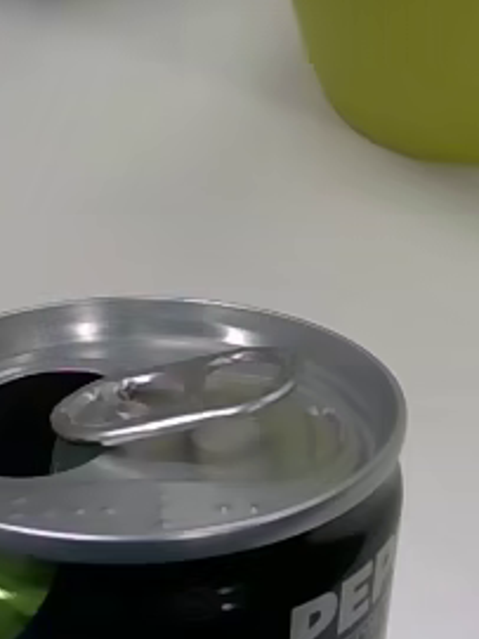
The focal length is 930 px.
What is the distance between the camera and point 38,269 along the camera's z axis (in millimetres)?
414

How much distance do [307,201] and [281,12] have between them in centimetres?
12.1

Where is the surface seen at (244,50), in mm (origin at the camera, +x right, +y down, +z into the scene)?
(1, -129, 458)

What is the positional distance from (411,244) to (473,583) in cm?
13.7

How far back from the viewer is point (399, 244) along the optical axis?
0.38 m

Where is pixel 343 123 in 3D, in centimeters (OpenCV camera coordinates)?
(4.5, -8.5, 42.0)

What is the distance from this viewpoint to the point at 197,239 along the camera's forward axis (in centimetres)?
40.3

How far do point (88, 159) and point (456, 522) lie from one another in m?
0.24

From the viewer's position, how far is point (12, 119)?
47.1 cm

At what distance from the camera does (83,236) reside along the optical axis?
0.42 metres

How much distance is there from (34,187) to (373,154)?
15.8 centimetres

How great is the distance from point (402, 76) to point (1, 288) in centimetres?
19.1

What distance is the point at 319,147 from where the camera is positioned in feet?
1.36

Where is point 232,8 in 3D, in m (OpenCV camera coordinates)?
(-0.004, -0.156, 0.478)

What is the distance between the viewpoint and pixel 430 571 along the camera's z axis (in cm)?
30.7

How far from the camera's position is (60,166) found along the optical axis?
44.5 cm

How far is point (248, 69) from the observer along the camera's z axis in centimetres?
45.2
